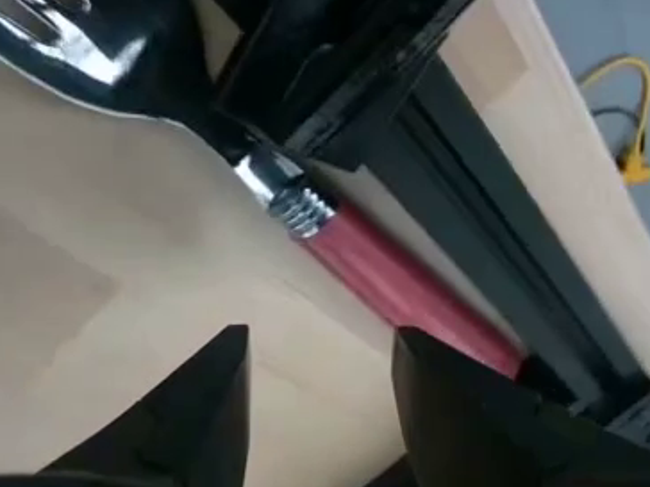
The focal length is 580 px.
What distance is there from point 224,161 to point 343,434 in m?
0.105

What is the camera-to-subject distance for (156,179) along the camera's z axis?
0.376 feet

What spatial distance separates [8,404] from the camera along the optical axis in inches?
5.05

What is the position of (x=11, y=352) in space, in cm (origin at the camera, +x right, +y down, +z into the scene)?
(-6.9, 2.4, 12.2)

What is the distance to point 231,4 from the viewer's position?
0.326ft

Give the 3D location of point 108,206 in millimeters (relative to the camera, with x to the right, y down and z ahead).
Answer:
(-43, -7, 114)

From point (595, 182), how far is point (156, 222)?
0.120 m

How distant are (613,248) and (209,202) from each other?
0.130 metres

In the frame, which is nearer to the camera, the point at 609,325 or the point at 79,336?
the point at 79,336

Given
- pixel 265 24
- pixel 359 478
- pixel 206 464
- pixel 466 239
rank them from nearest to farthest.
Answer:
pixel 206 464
pixel 265 24
pixel 466 239
pixel 359 478

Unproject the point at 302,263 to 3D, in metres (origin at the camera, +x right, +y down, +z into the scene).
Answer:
(-0.006, 0.005, 0.142)

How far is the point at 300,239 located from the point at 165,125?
0.039 metres

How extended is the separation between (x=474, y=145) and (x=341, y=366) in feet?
0.233

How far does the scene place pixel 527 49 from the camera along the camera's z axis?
0.133 m

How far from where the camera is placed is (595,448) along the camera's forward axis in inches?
2.62

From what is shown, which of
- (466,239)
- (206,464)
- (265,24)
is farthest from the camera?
(466,239)

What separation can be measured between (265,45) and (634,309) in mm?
169

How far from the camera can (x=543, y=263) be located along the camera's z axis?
0.171 metres

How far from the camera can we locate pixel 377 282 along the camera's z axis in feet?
0.479

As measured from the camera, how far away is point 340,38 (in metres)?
0.099

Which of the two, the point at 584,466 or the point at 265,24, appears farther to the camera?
the point at 265,24

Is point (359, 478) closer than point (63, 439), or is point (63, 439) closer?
point (63, 439)

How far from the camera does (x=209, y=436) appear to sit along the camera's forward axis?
0.063 m
